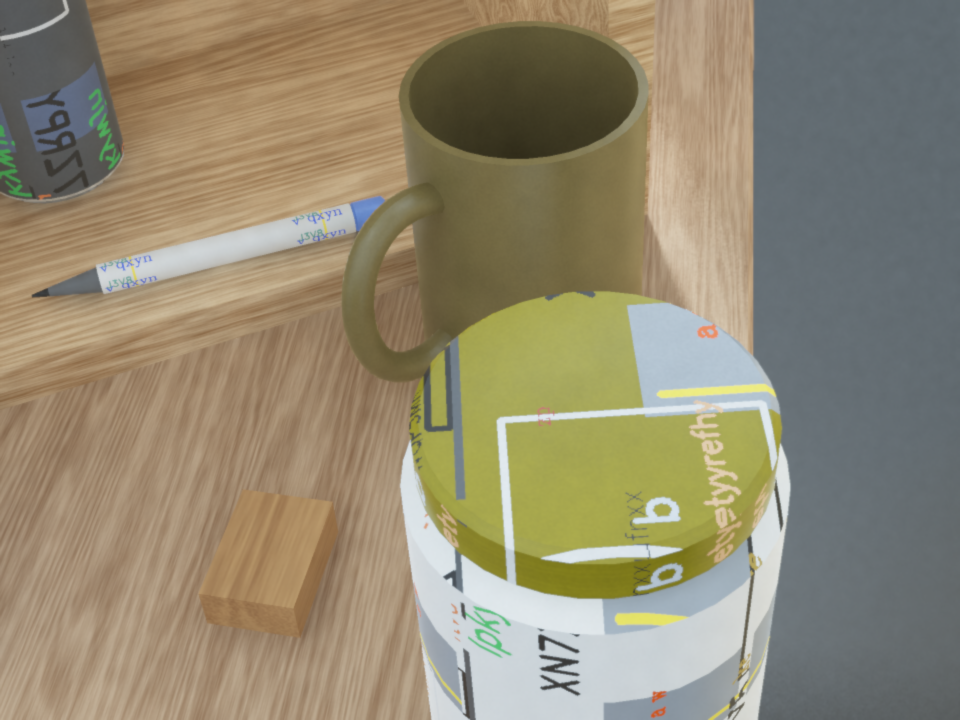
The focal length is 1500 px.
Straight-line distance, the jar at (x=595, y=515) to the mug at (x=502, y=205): 6.5 in.
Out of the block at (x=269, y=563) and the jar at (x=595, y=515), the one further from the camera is the block.
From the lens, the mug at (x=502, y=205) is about 17.1 in away.
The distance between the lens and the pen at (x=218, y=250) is 20.8 in.
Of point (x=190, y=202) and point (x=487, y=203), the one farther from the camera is point (x=190, y=202).
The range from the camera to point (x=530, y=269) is 17.7 in.
